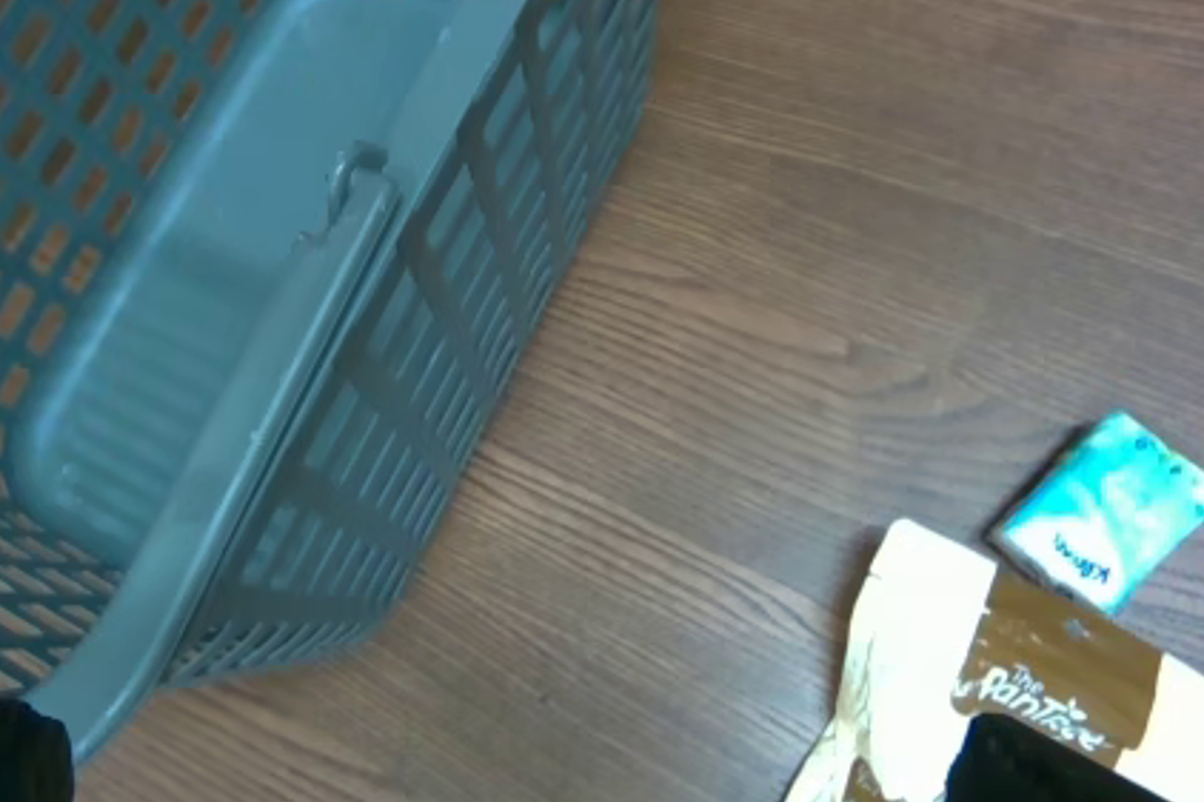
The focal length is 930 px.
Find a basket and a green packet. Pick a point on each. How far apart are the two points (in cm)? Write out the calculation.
Basket: at (87, 198), depth ≈ 46.8 cm
Green packet: at (1119, 498), depth ≈ 37.8 cm
Gap in the image plane ≈ 48.6 cm
Depth gap = 46.8 − 37.8 = 9.0 cm
Straight-line distance = √(gap in the image plane² + depth gap²) = √(48.6² + 9.0²) = 49.4 cm
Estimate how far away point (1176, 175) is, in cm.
44.1
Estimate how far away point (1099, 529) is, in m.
0.376
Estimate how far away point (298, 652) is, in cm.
34.4
